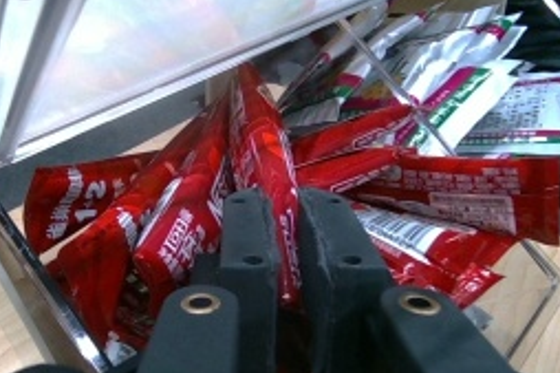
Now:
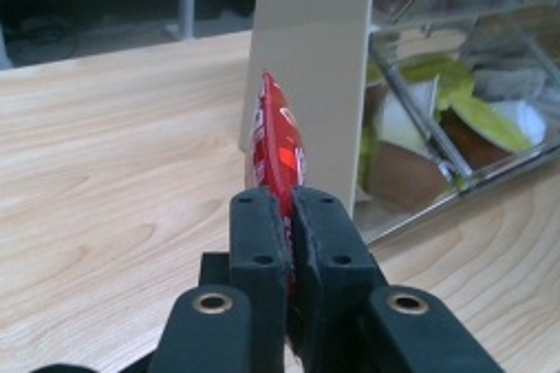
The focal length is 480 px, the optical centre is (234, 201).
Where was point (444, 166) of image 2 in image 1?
out of view
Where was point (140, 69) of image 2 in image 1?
out of view
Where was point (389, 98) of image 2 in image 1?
out of view
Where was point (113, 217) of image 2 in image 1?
out of view
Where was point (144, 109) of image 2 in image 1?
out of view
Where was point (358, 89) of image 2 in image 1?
out of view
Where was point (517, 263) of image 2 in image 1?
out of view
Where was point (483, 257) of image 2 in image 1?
out of view
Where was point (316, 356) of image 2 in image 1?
on the gripper
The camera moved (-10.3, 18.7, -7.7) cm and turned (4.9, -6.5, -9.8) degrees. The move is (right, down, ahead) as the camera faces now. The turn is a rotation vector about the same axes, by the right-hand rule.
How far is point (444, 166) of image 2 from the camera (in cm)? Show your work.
Match in image 1: out of view, so can't triangulate
Estimated depth ≈ 22.7 cm
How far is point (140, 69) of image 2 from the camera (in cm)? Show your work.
Match in image 1: out of view, so can't triangulate
Estimated depth ≈ 44.8 cm
